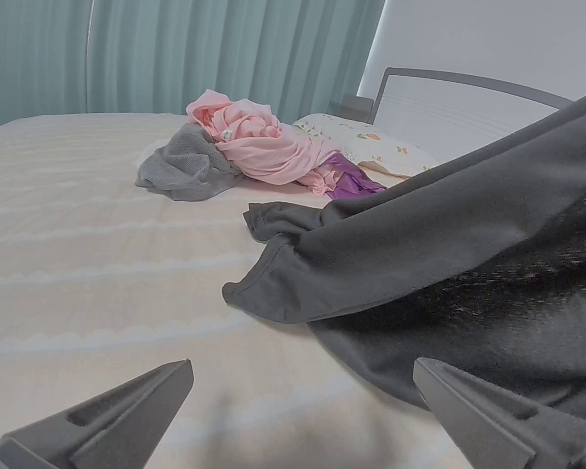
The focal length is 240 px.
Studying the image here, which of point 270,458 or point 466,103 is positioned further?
point 466,103

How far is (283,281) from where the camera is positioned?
0.211 metres

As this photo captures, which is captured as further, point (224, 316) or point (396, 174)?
point (396, 174)

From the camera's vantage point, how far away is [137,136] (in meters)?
0.606

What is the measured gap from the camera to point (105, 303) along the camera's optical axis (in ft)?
0.557

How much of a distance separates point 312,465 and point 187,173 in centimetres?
37.9

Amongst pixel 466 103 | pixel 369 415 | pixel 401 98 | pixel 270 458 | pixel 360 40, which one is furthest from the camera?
pixel 360 40

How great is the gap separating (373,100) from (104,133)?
4.476 feet

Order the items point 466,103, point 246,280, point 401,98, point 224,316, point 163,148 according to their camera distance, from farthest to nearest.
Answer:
point 401,98
point 466,103
point 163,148
point 246,280
point 224,316

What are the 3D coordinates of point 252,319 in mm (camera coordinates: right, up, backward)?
(-35, -71, -195)

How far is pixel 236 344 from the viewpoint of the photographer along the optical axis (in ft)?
0.566

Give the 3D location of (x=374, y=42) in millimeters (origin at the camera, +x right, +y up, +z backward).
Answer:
(521, 1272, -1296)

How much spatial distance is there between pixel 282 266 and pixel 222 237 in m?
0.100

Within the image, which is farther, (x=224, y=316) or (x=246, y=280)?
(x=246, y=280)

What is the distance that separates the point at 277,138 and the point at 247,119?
55 mm

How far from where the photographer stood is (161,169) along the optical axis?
1.127ft

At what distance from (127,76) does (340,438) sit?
1.714 metres

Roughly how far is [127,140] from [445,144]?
109.2cm

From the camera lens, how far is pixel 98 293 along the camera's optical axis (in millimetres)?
176

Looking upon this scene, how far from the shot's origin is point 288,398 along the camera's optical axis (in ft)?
0.470

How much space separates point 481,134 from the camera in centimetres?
68.4

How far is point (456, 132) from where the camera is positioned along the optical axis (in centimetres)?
78.1

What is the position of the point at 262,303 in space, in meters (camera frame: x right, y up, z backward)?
(-0.026, -0.059, -0.199)
